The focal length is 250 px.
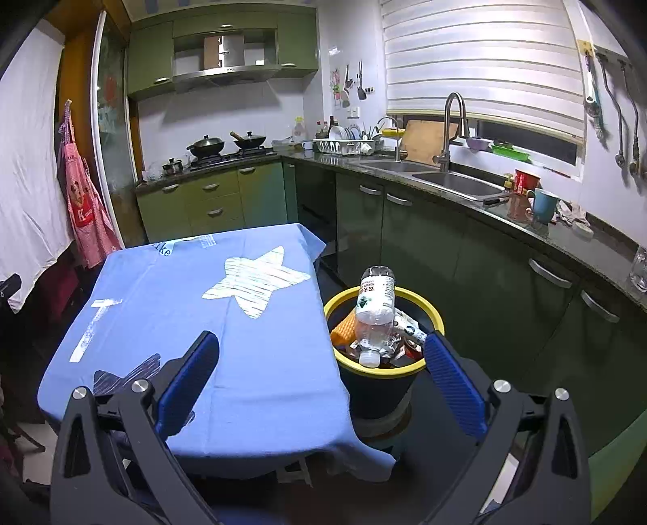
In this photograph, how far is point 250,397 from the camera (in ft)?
0.888

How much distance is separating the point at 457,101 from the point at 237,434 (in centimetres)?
161.3

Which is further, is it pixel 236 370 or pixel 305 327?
pixel 305 327

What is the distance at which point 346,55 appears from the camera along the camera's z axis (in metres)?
1.561

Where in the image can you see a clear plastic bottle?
(373, 311)

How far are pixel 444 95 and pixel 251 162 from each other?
5.032 feet

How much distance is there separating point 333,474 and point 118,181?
6.644 ft

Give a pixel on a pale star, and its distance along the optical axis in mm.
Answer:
(256, 284), 479 mm

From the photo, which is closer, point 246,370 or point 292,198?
point 246,370

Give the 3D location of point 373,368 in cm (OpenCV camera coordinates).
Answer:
(8.2, 16.0, 35.2)

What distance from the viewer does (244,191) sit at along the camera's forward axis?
1950 mm

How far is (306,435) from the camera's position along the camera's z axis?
22.6cm

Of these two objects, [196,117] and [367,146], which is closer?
[367,146]

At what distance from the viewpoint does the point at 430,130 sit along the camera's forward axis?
122.9 centimetres

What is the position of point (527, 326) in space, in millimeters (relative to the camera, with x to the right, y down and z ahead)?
(611, 184, 526)

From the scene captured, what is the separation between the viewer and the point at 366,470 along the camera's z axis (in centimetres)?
24.2

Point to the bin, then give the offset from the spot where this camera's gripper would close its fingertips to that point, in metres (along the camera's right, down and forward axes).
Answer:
(380,387), offset (0.106, 0.185, 0.269)

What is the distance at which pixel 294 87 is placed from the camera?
84.87 inches

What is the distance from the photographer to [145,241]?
1697 mm

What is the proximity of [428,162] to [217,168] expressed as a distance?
1.550m
